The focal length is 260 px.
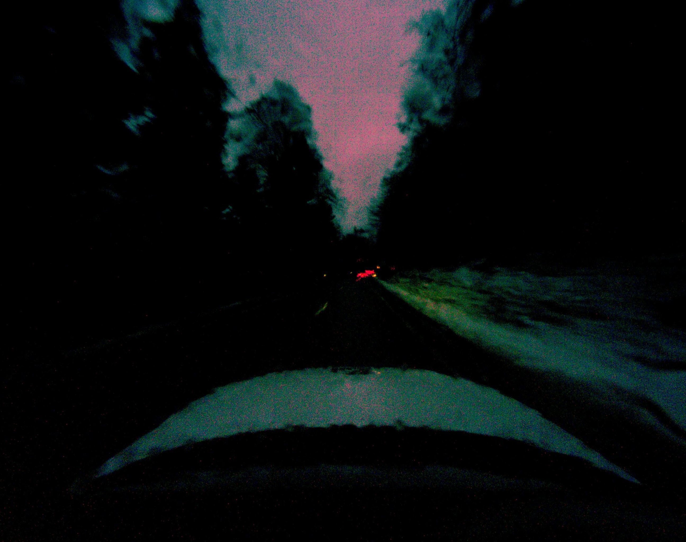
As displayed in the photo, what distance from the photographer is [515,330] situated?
5.66 m

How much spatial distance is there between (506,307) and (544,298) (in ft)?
3.22

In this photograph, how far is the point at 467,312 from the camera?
8181 mm

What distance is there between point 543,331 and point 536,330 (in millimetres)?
197

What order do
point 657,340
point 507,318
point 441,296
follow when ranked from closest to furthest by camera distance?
point 657,340
point 507,318
point 441,296

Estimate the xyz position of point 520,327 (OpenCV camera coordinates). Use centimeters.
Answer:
(392, 129, 582)

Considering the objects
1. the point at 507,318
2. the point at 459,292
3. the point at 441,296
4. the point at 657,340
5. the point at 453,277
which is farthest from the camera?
the point at 453,277

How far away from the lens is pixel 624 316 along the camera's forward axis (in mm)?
4393

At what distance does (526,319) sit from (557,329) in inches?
36.6

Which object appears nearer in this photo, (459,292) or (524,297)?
(524,297)

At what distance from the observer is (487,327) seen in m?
6.22

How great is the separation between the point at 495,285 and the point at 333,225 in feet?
130

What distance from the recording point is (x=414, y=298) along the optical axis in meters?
12.5

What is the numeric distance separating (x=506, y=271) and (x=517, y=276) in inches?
30.1

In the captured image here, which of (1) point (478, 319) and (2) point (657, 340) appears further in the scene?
(1) point (478, 319)

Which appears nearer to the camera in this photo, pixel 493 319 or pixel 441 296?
pixel 493 319

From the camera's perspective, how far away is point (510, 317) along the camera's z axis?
6494 mm

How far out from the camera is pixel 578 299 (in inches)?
208

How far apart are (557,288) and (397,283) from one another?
15371 millimetres

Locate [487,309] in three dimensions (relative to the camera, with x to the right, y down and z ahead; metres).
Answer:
(4.17, 1.17, 7.69)

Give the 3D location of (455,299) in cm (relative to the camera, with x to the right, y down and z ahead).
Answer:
(415, 114, 987)

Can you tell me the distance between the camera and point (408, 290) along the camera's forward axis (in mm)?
16592

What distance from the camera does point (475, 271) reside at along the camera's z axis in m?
10.6
